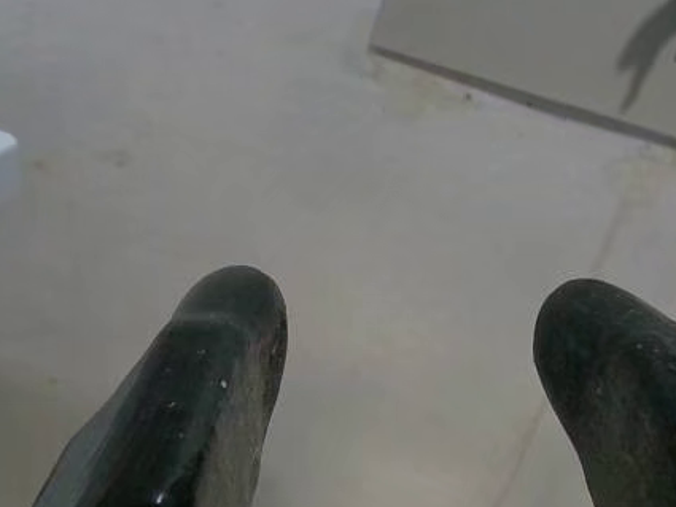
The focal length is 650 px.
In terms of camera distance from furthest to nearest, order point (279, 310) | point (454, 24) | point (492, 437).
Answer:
1. point (492, 437)
2. point (454, 24)
3. point (279, 310)

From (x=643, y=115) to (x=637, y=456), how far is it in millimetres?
522

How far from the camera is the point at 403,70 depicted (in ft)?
1.716

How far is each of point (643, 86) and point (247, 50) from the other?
0.325 metres

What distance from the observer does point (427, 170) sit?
55.9 centimetres

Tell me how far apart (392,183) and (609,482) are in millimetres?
497

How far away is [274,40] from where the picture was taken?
52.3cm

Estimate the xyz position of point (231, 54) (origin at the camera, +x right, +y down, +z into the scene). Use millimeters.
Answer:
(-87, -164, 532)

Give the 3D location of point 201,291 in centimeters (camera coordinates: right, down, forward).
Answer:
(-1.9, 0.5, 9.2)

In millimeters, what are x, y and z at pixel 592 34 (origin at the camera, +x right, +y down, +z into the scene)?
(201, -173, 495)

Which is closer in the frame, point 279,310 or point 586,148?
point 279,310

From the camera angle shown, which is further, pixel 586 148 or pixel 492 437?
pixel 492 437

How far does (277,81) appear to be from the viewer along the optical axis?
1.763 ft

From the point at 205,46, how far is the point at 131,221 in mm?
179

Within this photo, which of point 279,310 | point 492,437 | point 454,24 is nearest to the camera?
point 279,310

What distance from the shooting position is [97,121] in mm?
567

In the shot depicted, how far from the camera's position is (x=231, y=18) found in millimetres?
519

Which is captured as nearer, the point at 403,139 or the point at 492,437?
the point at 403,139

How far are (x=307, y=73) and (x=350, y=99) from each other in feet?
0.134

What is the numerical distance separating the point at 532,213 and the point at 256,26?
28.6cm

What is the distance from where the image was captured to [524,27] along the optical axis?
1.635 ft

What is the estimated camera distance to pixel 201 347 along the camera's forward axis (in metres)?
0.074

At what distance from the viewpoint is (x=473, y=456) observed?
0.706 meters
